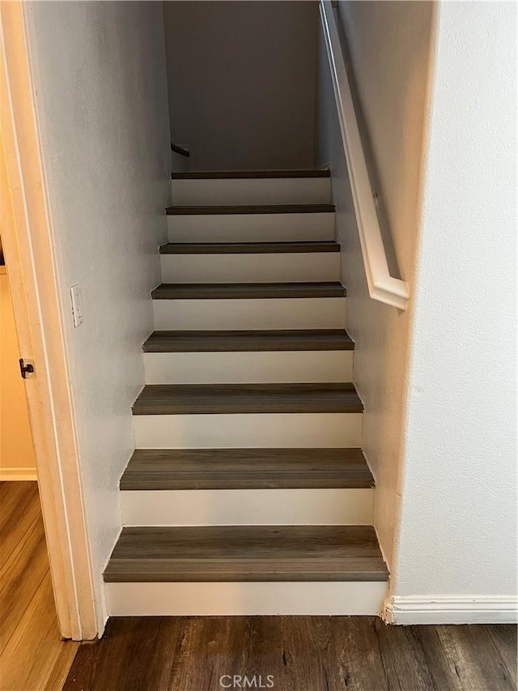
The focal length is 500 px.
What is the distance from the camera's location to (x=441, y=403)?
1.37 m

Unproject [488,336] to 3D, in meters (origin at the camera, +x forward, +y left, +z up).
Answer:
(1.31, -0.60, 0.02)

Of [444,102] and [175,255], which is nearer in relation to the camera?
[444,102]

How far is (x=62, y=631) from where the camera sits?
59.4 inches

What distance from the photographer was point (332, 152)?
9.50ft

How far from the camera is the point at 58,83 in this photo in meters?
1.23

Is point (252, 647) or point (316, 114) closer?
point (252, 647)

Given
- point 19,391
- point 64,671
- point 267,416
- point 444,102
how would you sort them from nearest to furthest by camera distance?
point 444,102 → point 64,671 → point 267,416 → point 19,391

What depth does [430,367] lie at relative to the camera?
133 cm

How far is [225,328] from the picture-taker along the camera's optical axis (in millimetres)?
2322

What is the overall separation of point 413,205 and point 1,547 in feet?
6.40

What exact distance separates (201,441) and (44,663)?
84cm

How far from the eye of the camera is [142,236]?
2154mm

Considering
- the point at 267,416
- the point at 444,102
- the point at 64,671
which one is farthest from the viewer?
the point at 267,416

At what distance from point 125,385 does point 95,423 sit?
1.15ft

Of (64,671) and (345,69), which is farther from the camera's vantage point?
(345,69)

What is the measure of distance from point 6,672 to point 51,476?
1.96 feet

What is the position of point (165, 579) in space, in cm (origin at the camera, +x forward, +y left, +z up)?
(156, 29, -74)

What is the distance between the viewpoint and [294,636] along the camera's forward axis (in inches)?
60.4

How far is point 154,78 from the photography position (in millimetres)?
2492

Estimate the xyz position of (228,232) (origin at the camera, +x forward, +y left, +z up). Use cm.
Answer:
(269, 16, 61)

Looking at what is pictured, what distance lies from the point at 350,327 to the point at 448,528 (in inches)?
36.9

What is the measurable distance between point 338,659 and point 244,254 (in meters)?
1.73
